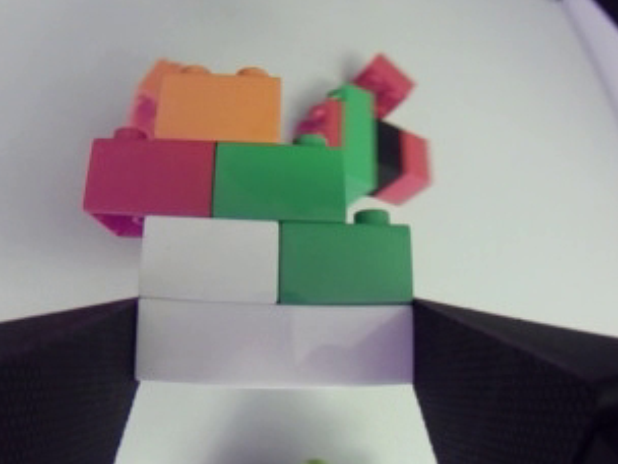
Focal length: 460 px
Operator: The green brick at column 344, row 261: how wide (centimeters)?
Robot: Maybe 1.9 cm.
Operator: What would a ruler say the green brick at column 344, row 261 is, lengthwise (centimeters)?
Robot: It measures roughly 3.2 cm.
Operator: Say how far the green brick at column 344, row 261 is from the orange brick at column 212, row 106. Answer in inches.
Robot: Roughly 2.1 in.
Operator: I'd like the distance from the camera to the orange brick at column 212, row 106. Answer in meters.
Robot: The camera is 0.120 m from the orange brick at column 212, row 106.
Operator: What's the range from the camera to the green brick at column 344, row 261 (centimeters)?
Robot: Depth: 11.3 cm.
